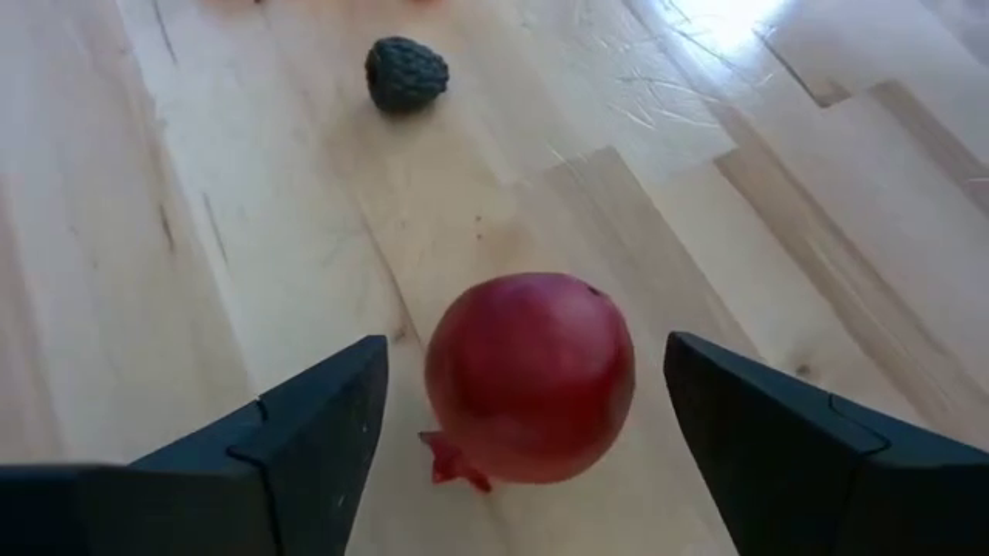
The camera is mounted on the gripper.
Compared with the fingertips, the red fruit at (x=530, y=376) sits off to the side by 0.3 cm to the left.
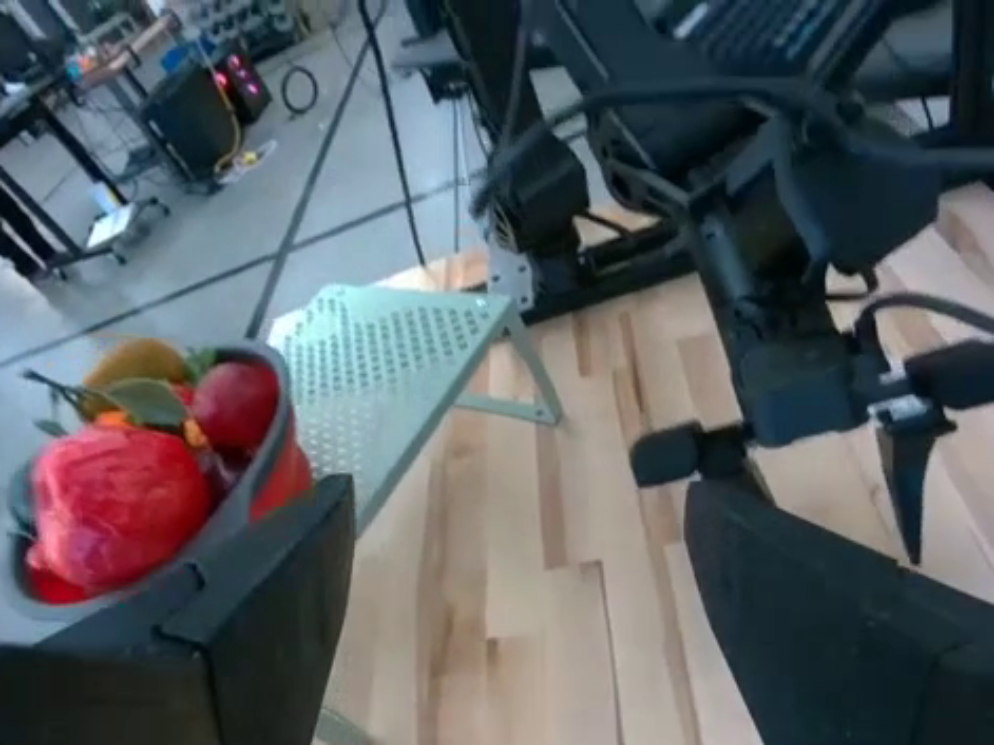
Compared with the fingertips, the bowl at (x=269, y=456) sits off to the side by 11.1 cm to the left.
